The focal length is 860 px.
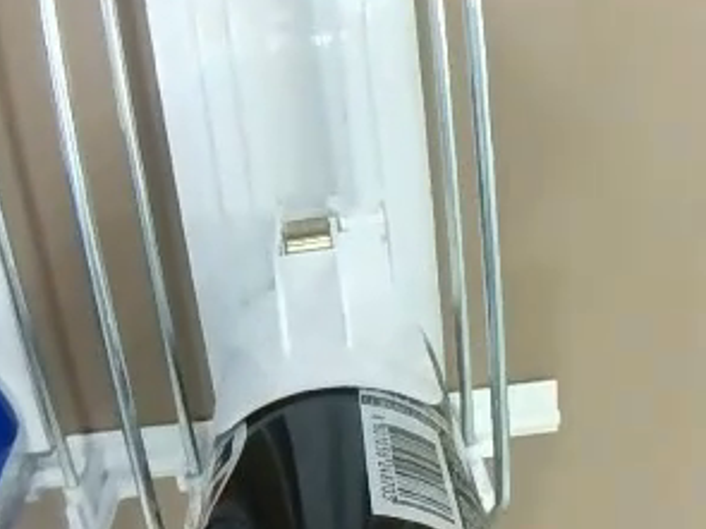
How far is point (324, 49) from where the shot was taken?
0.211 meters

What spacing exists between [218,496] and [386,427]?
3.2 cm

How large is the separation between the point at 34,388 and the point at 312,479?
0.430 feet

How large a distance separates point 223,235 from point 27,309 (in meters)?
0.059

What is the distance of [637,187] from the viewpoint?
0.233m

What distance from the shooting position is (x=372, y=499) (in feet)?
0.418

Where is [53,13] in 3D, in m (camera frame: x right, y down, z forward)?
(-0.075, -0.066, 0.207)

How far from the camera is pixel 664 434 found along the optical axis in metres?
0.258

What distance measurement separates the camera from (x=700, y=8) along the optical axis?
0.218m

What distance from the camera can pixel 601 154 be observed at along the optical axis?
230 millimetres

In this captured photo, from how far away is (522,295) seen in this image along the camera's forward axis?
0.241 meters

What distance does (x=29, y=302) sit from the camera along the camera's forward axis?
0.230m

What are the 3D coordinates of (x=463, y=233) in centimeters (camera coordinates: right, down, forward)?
(2.9, -0.9, 22.9)

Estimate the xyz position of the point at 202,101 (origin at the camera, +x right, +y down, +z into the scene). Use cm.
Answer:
(-3.8, -4.1, 21.3)

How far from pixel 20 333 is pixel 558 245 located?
5.98 inches

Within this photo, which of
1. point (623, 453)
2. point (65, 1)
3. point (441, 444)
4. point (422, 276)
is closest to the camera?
point (441, 444)

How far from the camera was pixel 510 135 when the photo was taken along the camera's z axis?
0.226m

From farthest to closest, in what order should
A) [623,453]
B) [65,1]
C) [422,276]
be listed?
1. [623,453]
2. [422,276]
3. [65,1]

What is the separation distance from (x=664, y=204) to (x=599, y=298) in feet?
0.107

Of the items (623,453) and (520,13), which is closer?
(520,13)

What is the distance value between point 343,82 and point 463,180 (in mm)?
42

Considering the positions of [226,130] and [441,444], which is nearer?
[441,444]

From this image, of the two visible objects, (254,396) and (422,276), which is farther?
(422,276)
